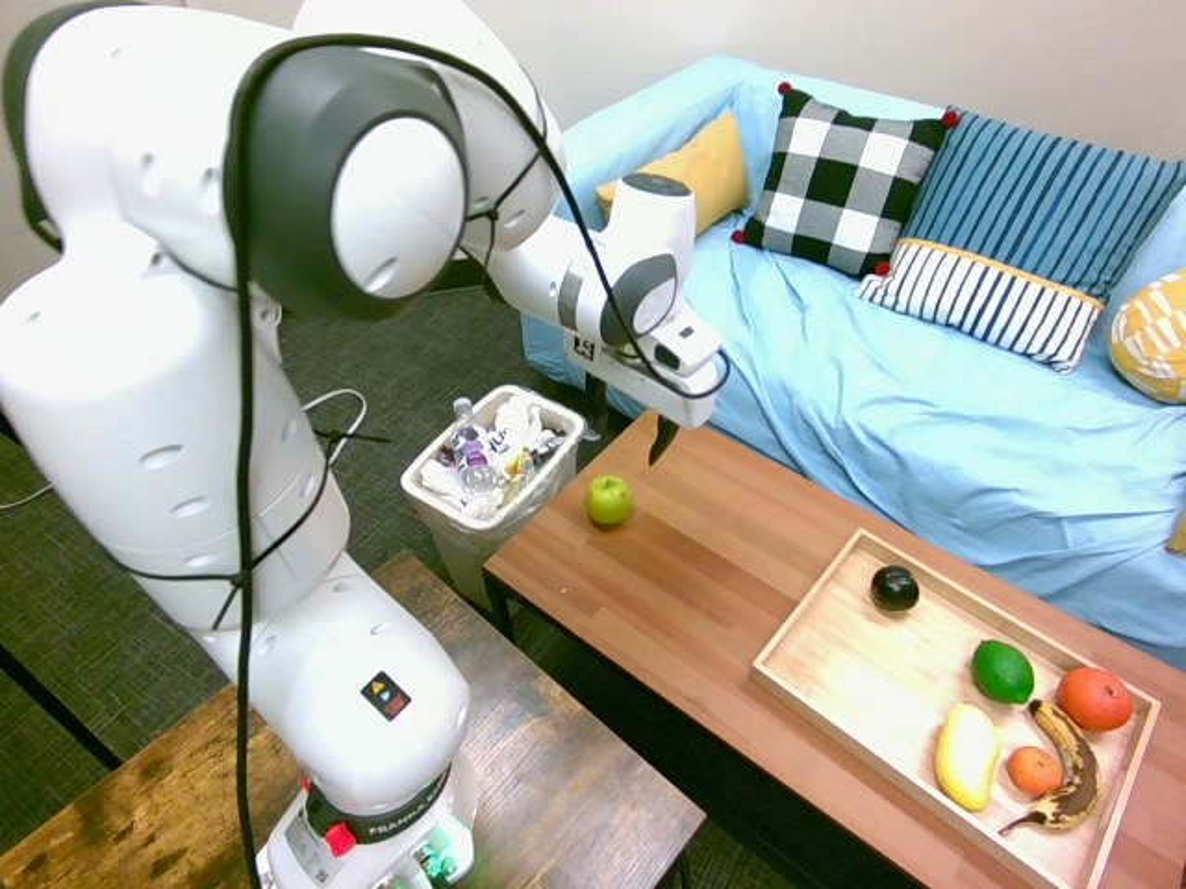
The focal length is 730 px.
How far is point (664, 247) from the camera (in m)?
0.684
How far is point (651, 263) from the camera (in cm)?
66.0
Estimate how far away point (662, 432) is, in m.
0.865
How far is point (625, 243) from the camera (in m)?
0.658
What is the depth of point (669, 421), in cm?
84.6
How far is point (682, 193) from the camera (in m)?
0.681
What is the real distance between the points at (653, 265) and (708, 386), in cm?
17.6
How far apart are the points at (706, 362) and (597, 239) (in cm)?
19.5
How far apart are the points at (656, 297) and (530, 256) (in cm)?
12.2
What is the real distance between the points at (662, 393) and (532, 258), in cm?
22.8
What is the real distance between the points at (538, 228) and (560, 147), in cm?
5.2
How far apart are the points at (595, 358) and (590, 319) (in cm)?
20.6
